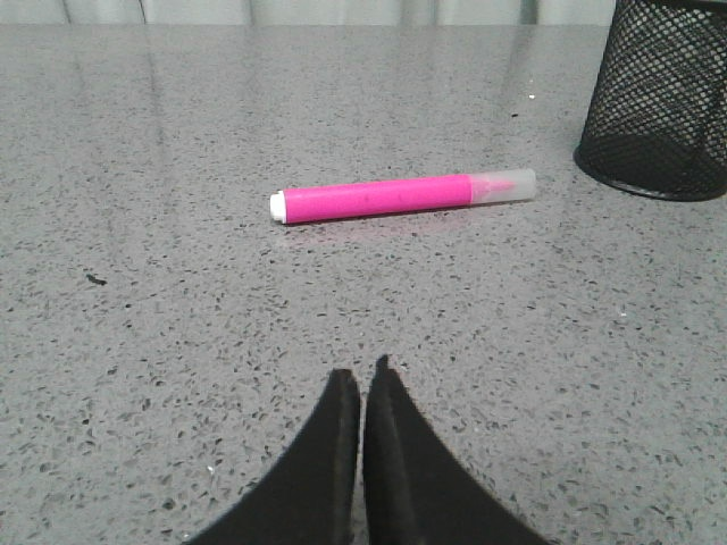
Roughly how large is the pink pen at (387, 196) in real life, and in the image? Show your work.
Actual size ≈ 13.2 cm
Edges: (270, 207), (535, 184)
Apparent size = √((535 − 270)² + (207 − 184)²) = 266 px
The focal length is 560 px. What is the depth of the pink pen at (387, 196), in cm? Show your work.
Distance from the camera = focal length × actual size / apparent size = 560 × 13.2 / 266 = 27.8 cm
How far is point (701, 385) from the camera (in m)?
0.187
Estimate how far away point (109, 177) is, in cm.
29.4
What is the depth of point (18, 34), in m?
0.513
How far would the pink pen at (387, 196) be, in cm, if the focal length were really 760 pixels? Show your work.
Distance from the camera = focal length × actual size / apparent size = 760 × 13.2 / 266 = 37.7 cm
